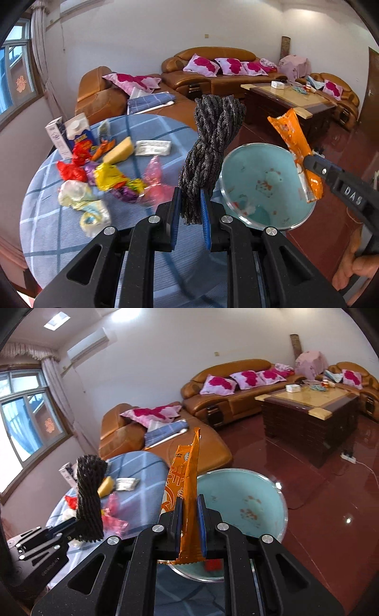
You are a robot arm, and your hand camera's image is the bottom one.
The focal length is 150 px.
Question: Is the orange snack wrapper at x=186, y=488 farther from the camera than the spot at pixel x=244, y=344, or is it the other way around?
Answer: The spot at pixel x=244, y=344, it's more distant.

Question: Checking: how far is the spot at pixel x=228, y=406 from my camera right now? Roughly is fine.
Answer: Somewhere near 173 centimetres.

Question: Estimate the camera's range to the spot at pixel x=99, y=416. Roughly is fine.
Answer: The spot at pixel x=99, y=416 sits about 225 centimetres away.

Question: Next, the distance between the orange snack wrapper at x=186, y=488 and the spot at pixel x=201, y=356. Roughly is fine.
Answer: 286 centimetres or so.

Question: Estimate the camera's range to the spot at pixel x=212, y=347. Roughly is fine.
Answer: About 210 centimetres from the camera.

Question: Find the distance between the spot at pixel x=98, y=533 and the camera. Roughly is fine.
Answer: Close to 16 centimetres.

